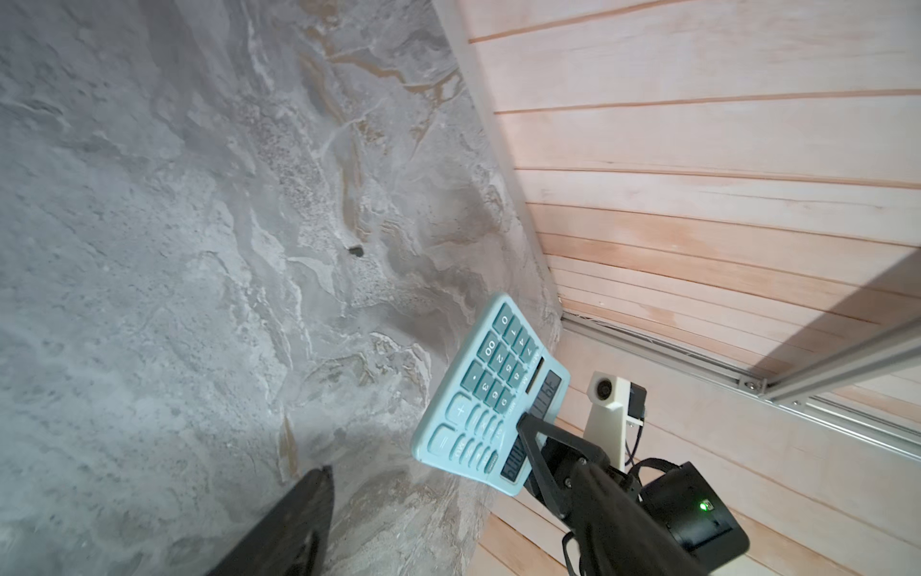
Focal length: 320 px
(1) What advance is still needed to bring the fingertips level with the light blue calculator at (488,394)?
A) 0.208 meters
B) 0.402 meters
C) 0.107 meters
Solution: C
(2) Where does the light blue calculator at (488,394) sit, left or right, with respect to the gripper?
A) left
B) right
Solution: B
